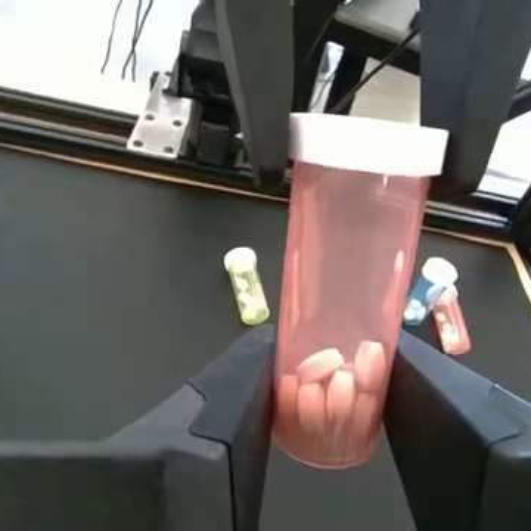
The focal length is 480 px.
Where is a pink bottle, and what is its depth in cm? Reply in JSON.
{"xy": [369, 161], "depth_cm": 7.0}
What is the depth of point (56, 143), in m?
0.465
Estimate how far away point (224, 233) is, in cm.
44.9
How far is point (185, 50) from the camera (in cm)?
41.5
